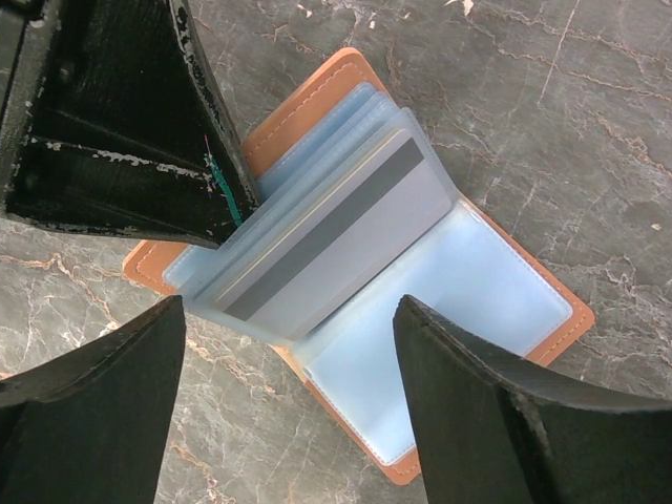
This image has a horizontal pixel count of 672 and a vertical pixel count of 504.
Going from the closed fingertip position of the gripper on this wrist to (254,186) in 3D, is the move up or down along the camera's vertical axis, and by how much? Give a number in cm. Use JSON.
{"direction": "up", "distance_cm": 3.7}

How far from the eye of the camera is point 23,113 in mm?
88

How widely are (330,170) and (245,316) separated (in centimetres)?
5.7

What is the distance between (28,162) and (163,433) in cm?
7.7

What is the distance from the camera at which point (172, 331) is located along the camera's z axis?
12.7cm

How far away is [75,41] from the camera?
0.095 metres

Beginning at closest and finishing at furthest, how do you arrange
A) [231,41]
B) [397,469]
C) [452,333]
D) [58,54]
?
[58,54] < [452,333] < [397,469] < [231,41]

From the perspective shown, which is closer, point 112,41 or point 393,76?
point 112,41

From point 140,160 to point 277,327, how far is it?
3.20 inches

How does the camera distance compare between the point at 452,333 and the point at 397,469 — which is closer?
the point at 452,333

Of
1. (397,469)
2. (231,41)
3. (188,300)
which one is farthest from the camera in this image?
(231,41)

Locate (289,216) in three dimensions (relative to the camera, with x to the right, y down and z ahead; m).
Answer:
(-0.014, -0.011, 0.138)

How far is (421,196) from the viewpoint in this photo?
158mm

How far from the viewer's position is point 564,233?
19.4 centimetres

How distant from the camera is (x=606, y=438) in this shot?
0.052 m

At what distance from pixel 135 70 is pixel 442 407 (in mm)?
106

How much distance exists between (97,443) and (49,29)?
0.257 feet

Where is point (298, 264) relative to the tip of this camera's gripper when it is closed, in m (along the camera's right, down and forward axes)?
(0.003, -0.013, 0.001)

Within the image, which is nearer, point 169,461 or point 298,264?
point 298,264

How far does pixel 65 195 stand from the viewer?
113 mm

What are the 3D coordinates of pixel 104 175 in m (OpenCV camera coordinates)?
(-0.062, -0.020, 0.115)

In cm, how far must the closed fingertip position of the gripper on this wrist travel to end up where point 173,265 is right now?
4.3

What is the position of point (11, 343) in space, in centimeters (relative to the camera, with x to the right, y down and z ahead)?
(-16.8, 4.8, 21.9)

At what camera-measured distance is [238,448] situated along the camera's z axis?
20.1 cm

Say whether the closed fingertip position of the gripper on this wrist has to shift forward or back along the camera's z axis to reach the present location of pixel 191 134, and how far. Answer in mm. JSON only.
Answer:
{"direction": "back", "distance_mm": 31}

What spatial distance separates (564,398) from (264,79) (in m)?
0.191

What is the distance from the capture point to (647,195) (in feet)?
0.631
